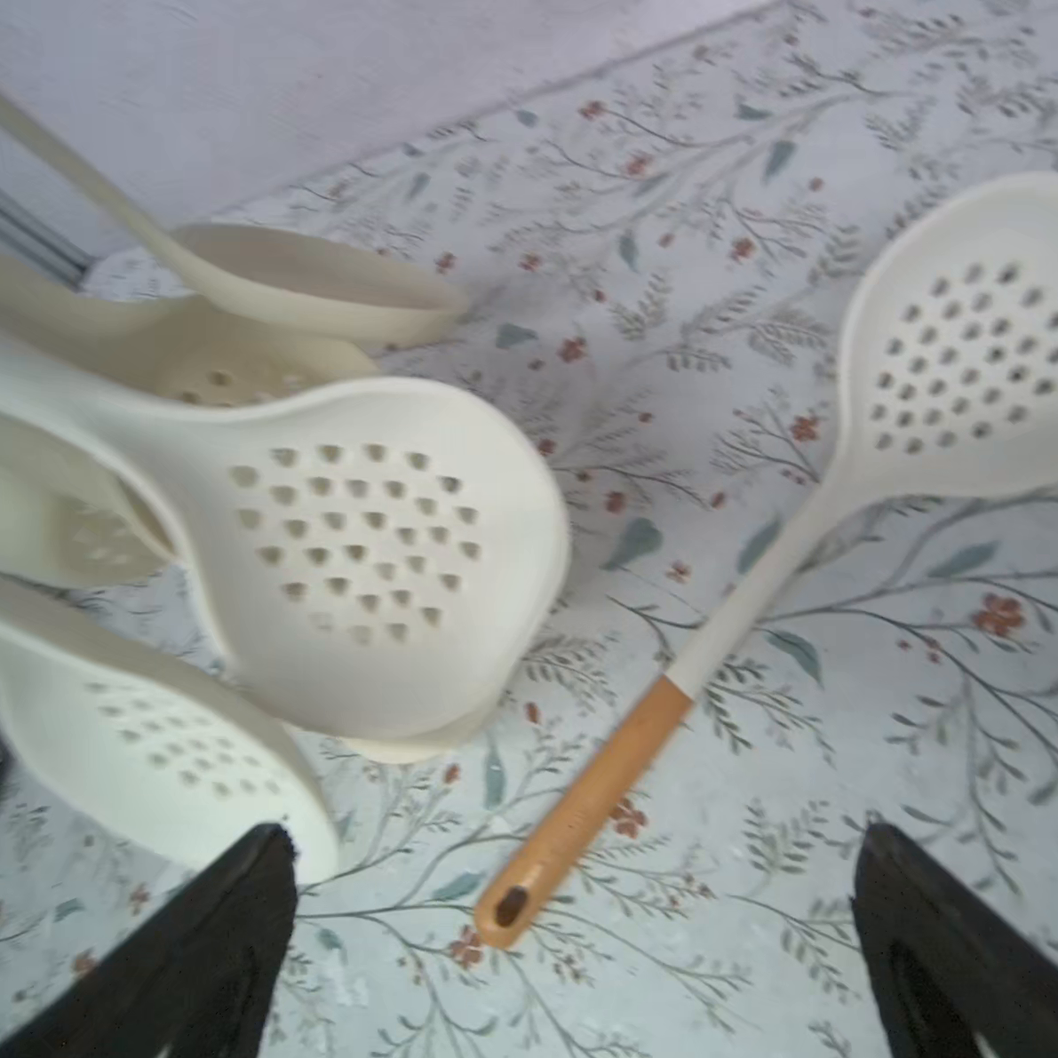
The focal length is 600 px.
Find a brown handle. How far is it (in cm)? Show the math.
Position in the image: (506, 908)
Endpoints: (481, 940), (682, 691)
Span in the image = √((682 − 481)² + (940 − 691)²) = 320 px
Physical span ≈ 12.6 cm
Distance from the camera = focal length × physical span / span in the image = 600 × 12.6 / 320 = 23.6 cm
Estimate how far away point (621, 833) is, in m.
0.254
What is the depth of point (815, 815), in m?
0.229
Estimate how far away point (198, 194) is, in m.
0.630
